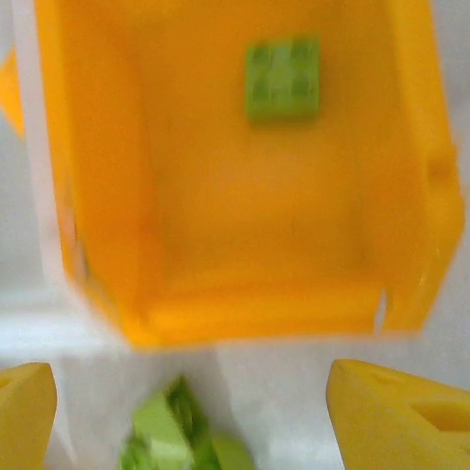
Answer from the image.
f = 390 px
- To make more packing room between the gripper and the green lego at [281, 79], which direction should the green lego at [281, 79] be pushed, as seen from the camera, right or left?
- Right.
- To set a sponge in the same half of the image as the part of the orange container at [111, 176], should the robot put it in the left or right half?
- Left.
